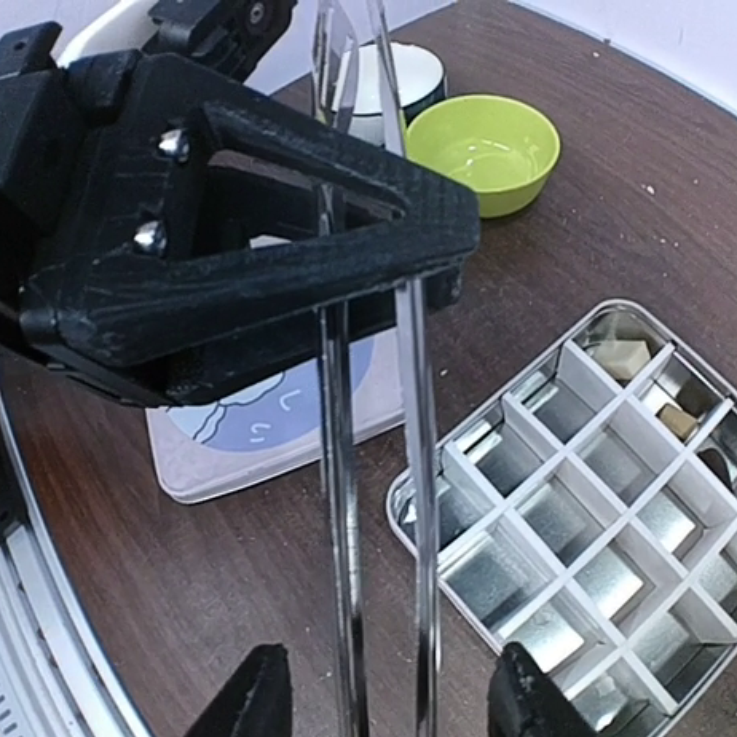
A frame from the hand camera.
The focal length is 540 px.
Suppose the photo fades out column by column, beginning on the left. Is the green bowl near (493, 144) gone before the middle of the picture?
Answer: no
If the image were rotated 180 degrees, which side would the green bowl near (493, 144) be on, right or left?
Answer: left
